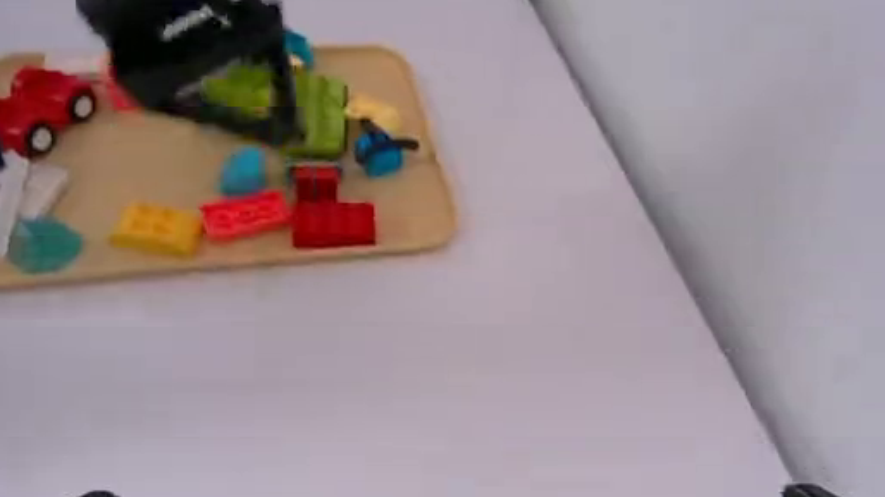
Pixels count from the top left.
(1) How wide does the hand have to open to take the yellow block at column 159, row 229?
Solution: About 3.6 centimeters
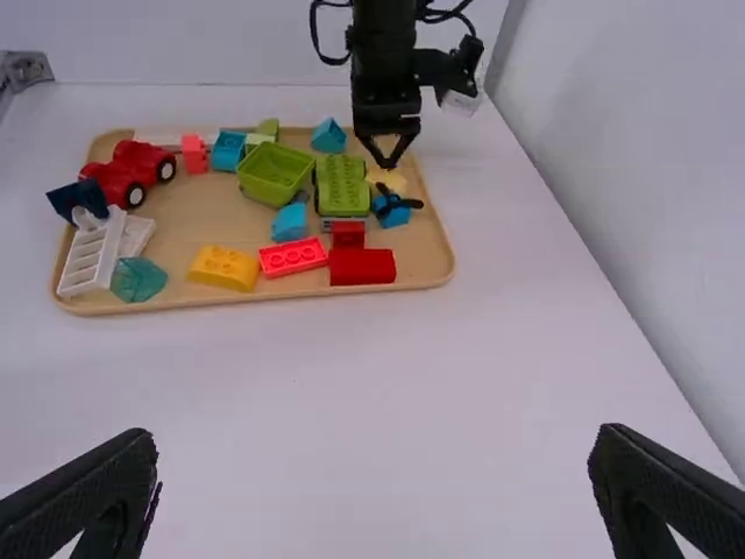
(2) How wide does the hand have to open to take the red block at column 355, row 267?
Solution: About 3.6 centimeters
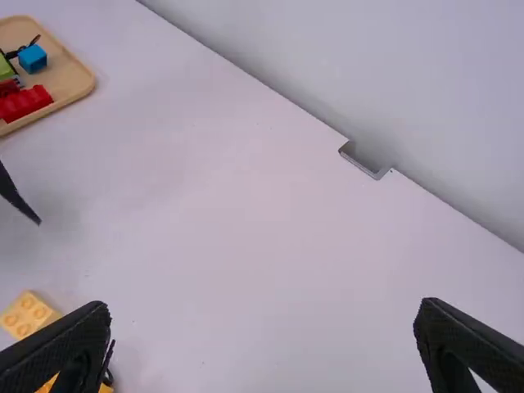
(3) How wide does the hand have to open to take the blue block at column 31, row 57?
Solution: About 3.9 centimeters
